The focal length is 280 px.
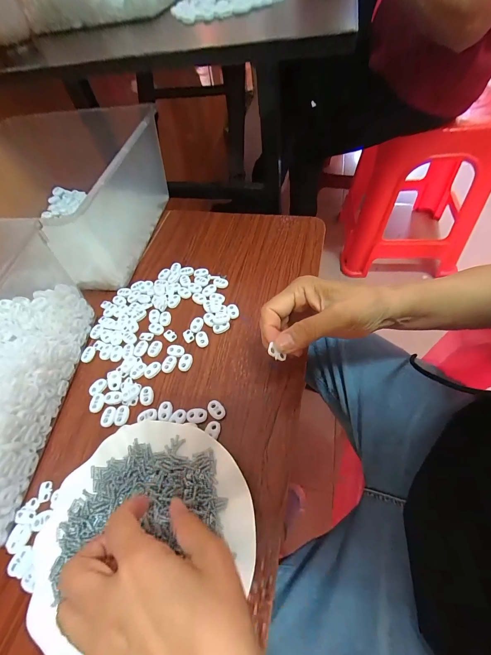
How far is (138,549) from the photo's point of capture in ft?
0.540

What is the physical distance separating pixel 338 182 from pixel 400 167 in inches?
17.12

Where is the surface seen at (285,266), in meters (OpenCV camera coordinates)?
(0.060, -0.091, 0.423)

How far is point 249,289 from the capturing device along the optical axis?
404 mm

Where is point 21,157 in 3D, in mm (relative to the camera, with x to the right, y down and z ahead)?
(-421, -319, 530)

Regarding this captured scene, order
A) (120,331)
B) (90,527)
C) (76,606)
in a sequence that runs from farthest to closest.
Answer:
(120,331) → (90,527) → (76,606)

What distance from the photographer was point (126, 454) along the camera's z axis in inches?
11.13

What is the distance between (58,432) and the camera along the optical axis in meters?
0.325

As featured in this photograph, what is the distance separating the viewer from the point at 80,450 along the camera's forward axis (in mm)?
311

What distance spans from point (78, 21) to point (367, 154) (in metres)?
0.929

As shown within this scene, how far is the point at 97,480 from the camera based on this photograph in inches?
10.68

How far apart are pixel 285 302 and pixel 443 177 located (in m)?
1.175

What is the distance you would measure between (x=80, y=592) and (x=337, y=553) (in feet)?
0.993

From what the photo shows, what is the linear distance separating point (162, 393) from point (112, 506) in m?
0.117

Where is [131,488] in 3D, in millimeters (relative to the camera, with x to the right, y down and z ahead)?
(-107, 150, 262)

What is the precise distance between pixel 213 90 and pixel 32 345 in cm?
55.4

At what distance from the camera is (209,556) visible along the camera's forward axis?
18.2 centimetres

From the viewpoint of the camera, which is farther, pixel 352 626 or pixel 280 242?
pixel 280 242

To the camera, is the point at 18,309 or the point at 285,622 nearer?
the point at 285,622

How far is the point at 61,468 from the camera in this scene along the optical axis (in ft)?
0.992

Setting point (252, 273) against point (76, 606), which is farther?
point (252, 273)

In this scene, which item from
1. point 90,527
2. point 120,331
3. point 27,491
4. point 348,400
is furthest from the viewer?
point 348,400

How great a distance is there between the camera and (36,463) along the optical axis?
0.298 metres
